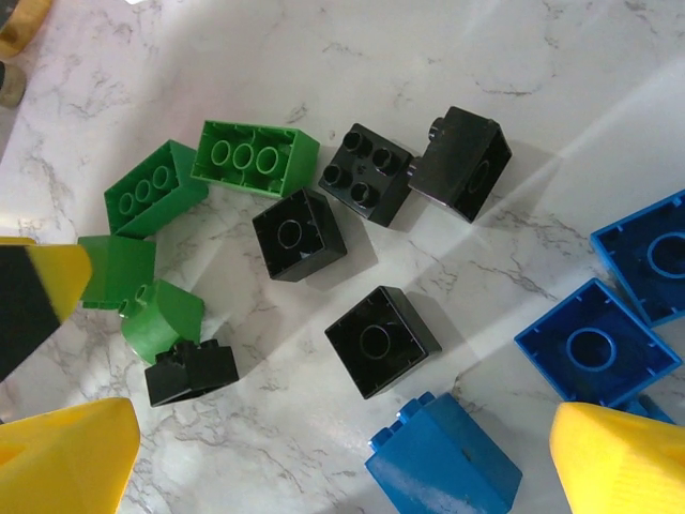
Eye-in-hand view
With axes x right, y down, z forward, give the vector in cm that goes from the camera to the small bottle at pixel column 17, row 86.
(-29.0, -15.6, 37.3)
